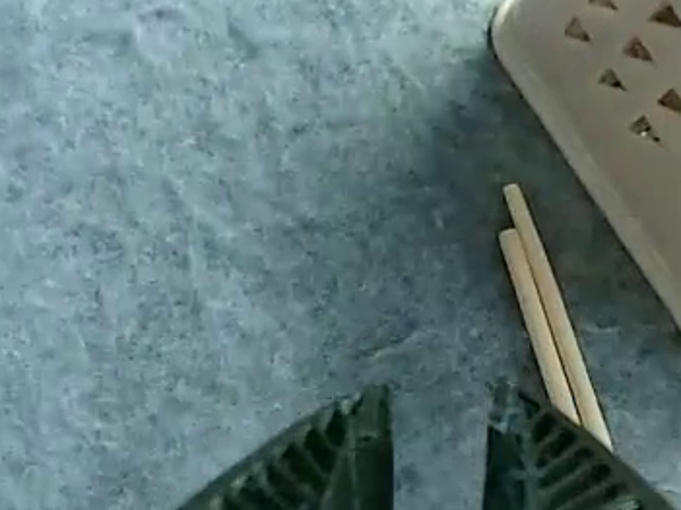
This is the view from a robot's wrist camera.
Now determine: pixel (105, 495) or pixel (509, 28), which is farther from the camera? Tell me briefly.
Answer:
It's pixel (509, 28).
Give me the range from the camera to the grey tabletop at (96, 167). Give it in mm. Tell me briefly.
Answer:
About 229 millimetres from the camera.
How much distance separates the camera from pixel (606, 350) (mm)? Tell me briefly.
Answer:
I'd say 234 millimetres.
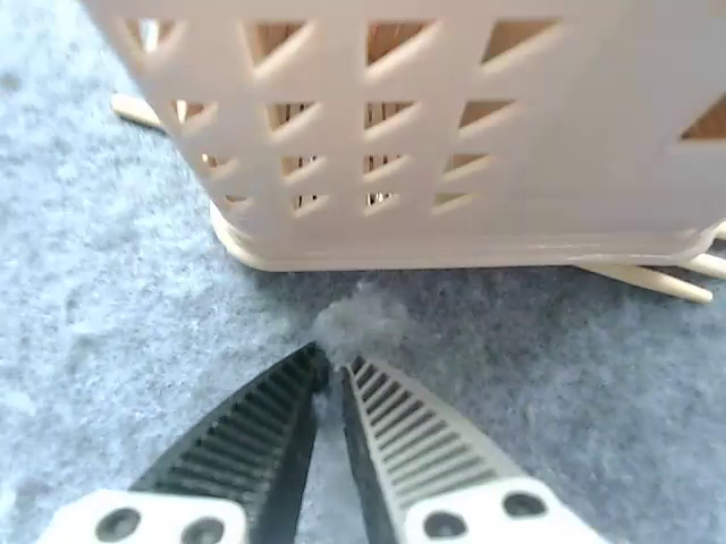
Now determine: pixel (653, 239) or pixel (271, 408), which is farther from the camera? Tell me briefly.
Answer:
It's pixel (653, 239).
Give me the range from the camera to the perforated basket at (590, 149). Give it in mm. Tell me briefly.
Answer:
About 100 millimetres from the camera.
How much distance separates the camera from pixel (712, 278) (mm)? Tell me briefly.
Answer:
I'd say 158 millimetres.
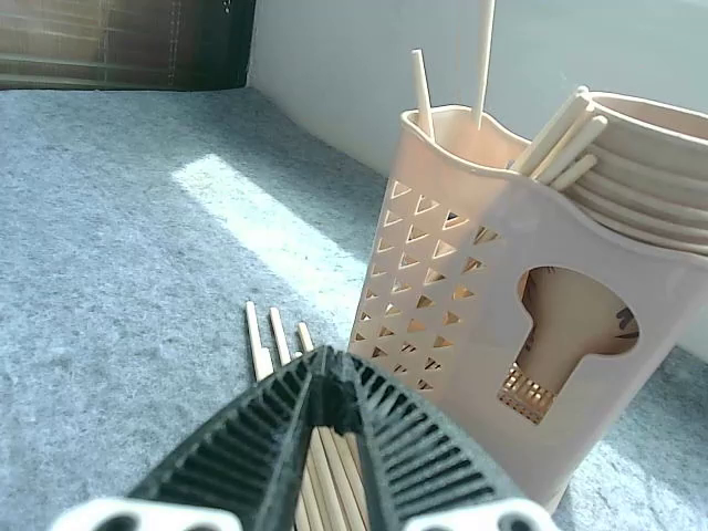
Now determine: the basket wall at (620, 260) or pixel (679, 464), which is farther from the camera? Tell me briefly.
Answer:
It's pixel (679, 464).
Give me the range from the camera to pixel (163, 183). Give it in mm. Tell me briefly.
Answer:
About 457 millimetres from the camera.
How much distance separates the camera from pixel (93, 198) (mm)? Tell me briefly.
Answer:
I'd say 406 millimetres.
